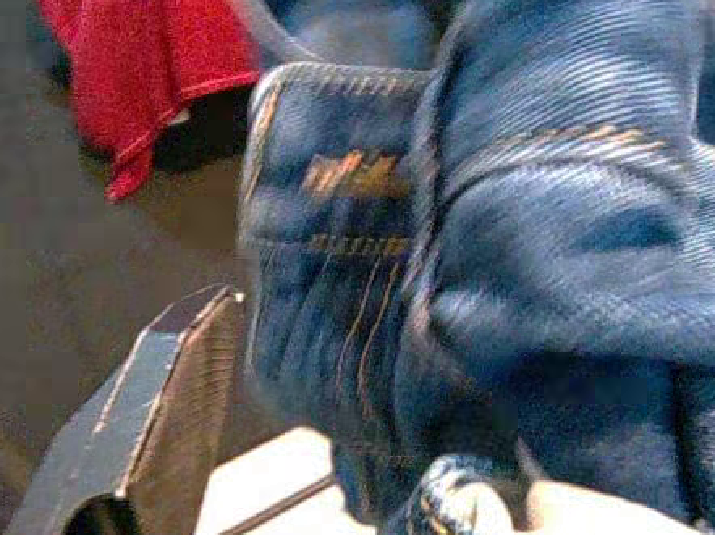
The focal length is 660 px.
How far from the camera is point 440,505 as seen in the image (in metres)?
0.07

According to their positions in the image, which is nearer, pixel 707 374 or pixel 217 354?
pixel 707 374

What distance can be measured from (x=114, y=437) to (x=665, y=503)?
0.06m

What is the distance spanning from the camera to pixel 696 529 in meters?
0.07

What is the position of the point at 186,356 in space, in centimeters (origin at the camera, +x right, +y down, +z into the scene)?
(-2.2, 1.1, 8.6)

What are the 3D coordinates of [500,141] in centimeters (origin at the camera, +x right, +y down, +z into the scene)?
(1.7, -1.5, 7.9)

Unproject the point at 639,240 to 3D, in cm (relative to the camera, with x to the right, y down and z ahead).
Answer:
(3.1, -0.3, 7.1)

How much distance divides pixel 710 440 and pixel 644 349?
0.01 m

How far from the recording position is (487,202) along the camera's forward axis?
75 millimetres

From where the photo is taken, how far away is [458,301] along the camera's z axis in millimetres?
78

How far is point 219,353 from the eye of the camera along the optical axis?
9.7 centimetres

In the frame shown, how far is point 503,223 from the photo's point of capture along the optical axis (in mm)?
73

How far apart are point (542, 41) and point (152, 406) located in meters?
0.06

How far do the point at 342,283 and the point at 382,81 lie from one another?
38 mm

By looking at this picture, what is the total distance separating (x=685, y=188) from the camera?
74mm

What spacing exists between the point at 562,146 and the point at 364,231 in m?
0.05

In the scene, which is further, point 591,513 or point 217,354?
point 217,354

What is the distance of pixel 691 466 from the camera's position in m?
0.07

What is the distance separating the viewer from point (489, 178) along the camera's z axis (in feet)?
0.25

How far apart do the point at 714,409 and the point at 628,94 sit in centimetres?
3.6
